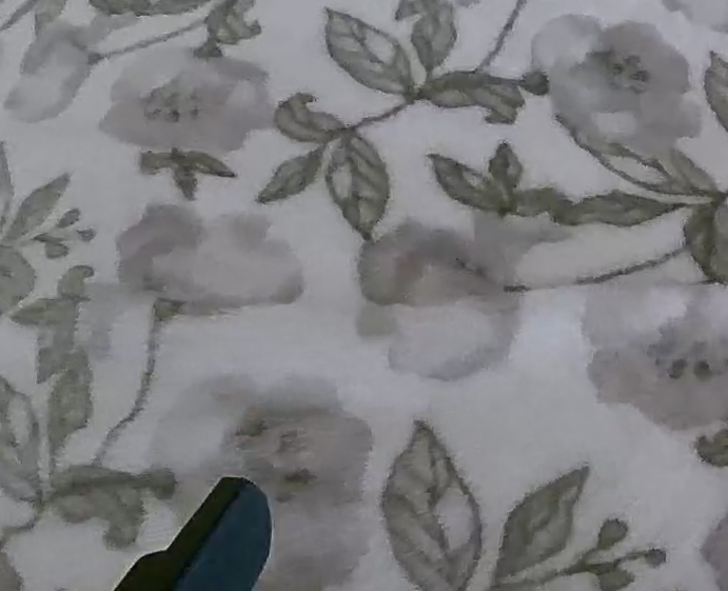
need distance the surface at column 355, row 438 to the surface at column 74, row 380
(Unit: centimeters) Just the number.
9.7
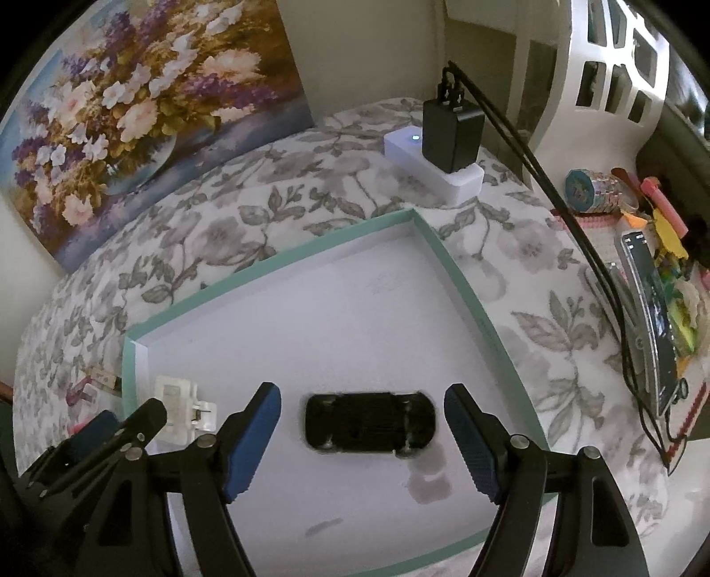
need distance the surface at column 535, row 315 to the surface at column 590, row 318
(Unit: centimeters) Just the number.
6.3
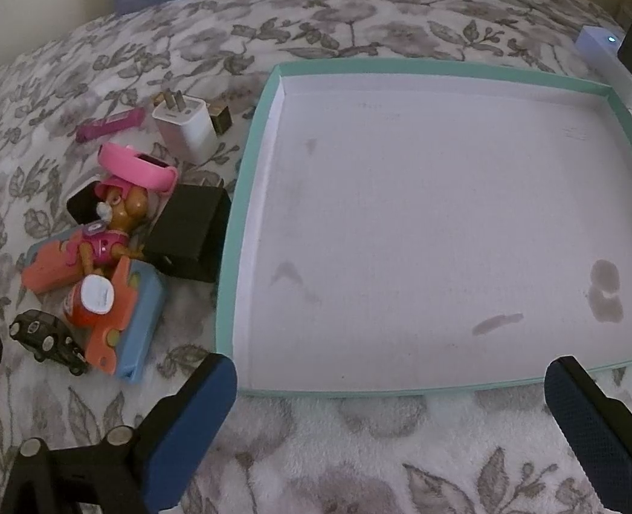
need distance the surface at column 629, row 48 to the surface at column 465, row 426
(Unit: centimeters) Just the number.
38.0
